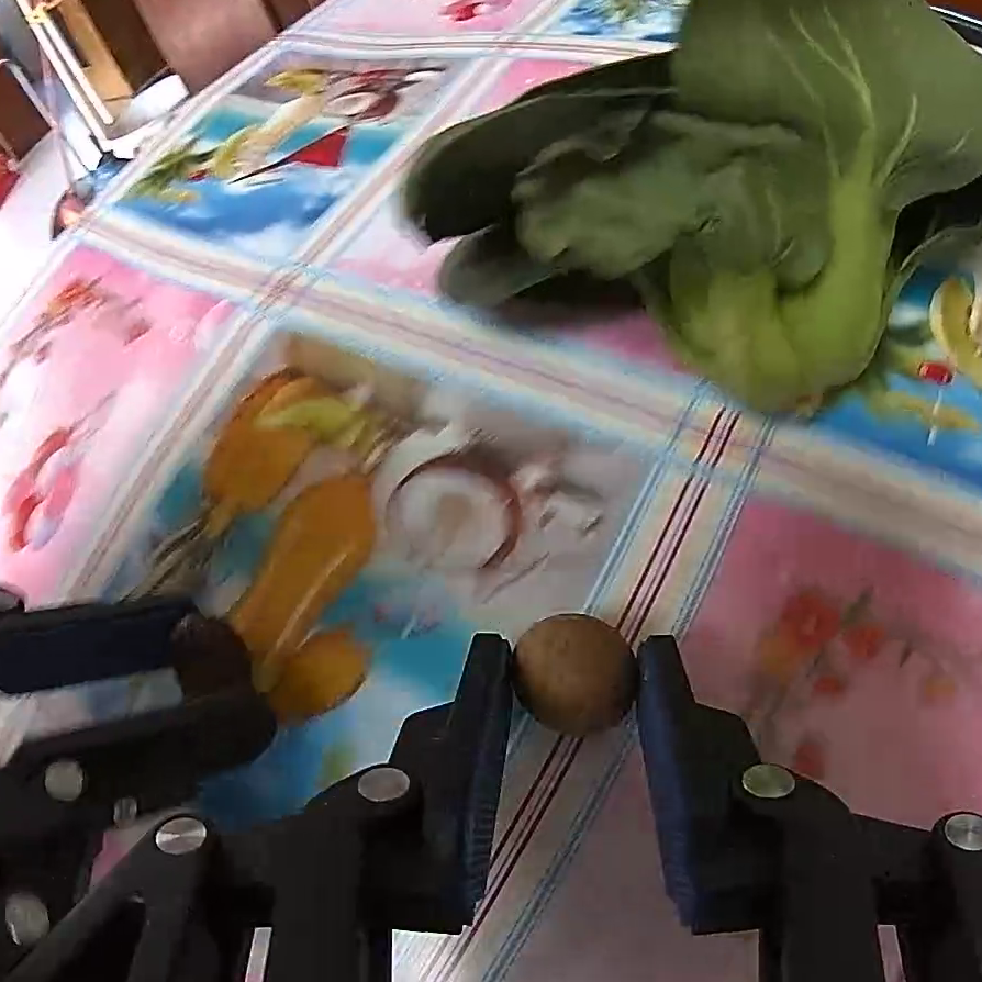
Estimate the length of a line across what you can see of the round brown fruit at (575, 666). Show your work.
Real span ≈ 2.2 cm
Opposite edges: (575, 613), (575, 736)
Span in the image = 736 − 613 = 123 px
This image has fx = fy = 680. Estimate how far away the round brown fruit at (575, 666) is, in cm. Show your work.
Depth = focal length × real span / span in the image = 680 × 2.2 / 123 = 12.2 cm
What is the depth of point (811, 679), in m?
0.127
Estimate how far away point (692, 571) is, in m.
0.141
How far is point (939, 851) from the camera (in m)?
0.063
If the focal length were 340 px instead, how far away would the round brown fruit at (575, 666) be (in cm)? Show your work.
Depth = focal length × real span / span in the image = 340 × 2.2 / 123 = 6.1 cm
